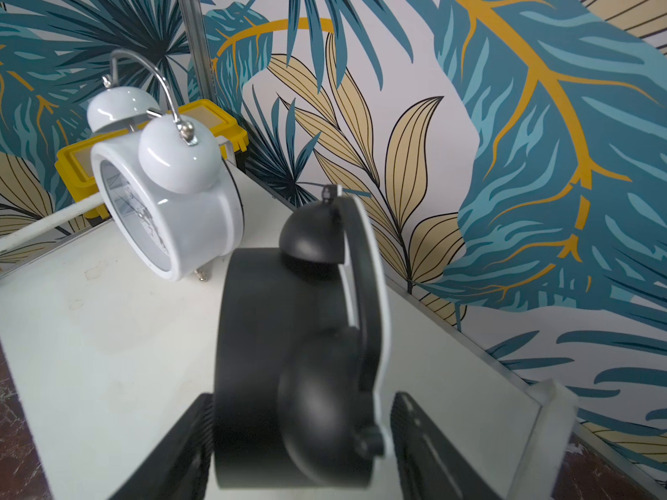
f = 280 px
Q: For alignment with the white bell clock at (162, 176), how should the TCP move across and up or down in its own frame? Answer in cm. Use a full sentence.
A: It's 6.3 centimeters to the left and 5.8 centimeters up in the gripper's frame.
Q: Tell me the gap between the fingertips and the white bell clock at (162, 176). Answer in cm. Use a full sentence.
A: The white bell clock at (162, 176) lies roughly 10.6 centimeters from the fingertips.
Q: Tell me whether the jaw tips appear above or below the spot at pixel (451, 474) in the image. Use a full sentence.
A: In the image, the jaw tips are above the spot at pixel (451, 474).
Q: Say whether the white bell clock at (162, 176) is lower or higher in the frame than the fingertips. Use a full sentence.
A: The white bell clock at (162, 176) is higher in the frame.
